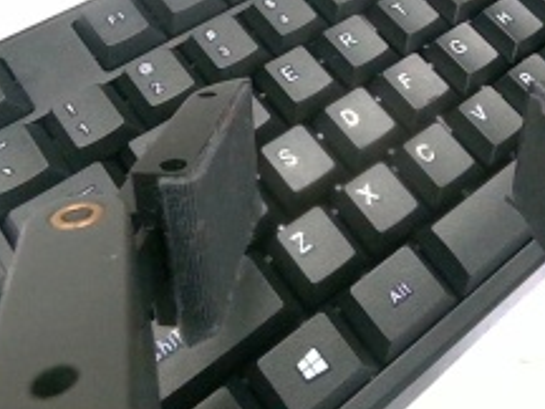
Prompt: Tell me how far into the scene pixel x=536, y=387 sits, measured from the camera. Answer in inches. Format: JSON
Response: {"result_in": 4.9}

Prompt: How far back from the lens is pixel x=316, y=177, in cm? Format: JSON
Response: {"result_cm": 12.7}

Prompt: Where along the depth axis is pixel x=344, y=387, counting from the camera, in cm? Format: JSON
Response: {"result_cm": 11.1}

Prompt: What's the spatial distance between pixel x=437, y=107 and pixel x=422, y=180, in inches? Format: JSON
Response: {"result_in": 0.9}

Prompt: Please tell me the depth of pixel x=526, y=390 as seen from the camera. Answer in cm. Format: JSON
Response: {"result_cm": 12.4}

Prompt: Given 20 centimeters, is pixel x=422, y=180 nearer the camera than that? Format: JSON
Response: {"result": true}

